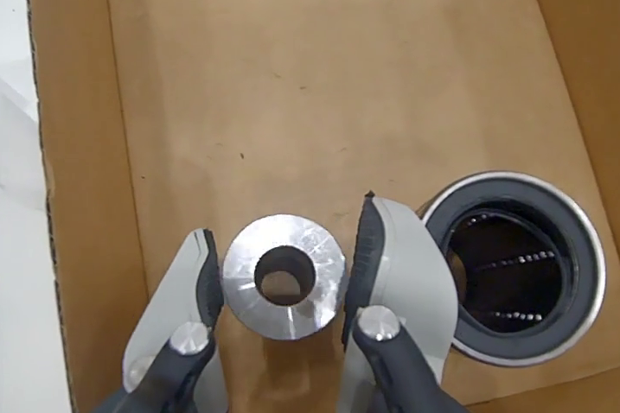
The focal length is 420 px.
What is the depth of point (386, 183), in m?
0.180
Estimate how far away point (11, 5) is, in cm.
20.4
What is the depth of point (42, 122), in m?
0.121
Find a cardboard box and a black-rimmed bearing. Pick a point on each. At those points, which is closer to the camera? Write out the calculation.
Cardboard box: at (316, 36), depth ≈ 19.1 cm
Black-rimmed bearing: at (513, 346), depth ≈ 10.3 cm
Depths: 10.3 < 19.1
Closer: black-rimmed bearing
